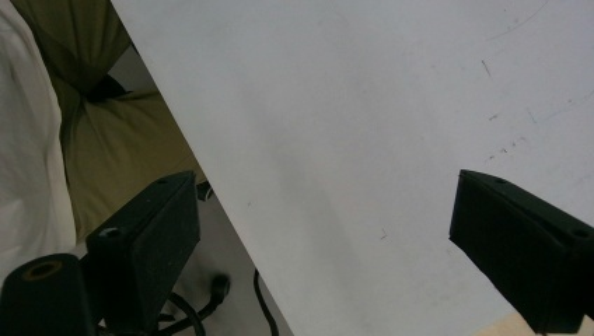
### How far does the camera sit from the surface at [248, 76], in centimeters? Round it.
Approximately 24 cm.

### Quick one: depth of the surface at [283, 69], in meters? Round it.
Its depth is about 0.24 m.

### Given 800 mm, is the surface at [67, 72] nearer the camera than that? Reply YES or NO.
YES

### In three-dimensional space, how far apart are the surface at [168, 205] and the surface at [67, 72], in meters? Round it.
About 0.42 m.

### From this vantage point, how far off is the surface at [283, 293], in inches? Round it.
Somewhere near 9 in.

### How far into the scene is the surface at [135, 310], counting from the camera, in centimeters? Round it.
6 cm or so.

